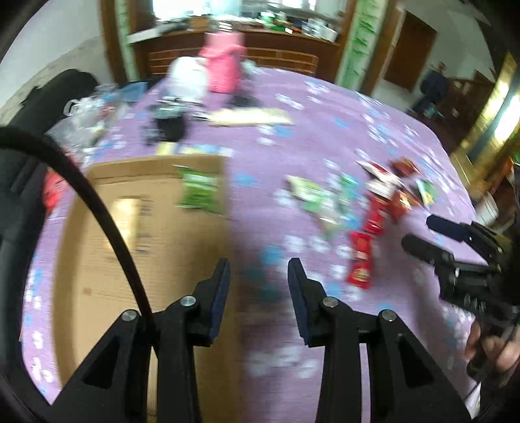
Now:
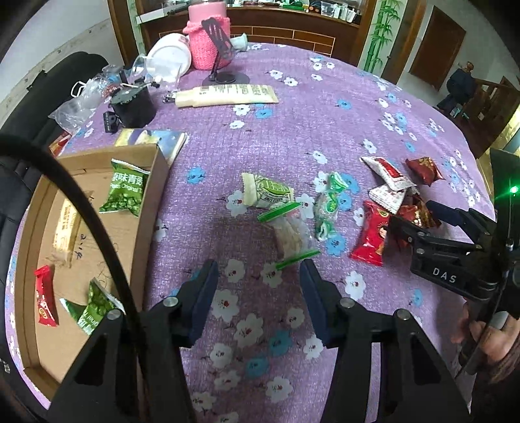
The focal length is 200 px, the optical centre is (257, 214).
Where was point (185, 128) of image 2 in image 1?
[222, 143]
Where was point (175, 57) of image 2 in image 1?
[199, 80]
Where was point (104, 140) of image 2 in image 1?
[142, 152]
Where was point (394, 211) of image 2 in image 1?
[387, 197]
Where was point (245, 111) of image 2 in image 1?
[267, 129]
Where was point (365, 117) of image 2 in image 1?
[356, 132]
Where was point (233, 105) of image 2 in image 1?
[256, 124]
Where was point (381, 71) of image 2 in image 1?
[357, 83]
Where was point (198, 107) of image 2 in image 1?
[227, 126]
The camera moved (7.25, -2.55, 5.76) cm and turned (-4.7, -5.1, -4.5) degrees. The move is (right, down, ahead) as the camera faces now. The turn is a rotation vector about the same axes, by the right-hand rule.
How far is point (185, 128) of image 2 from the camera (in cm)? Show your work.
Same point in image 1: (222, 143)
Lens distortion: too large to triangulate
Depth by eye: about 22.1 cm
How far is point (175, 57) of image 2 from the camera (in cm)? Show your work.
Same point in image 1: (199, 80)
Lens distortion: too large to triangulate
Depth by eye: about 23.5 cm
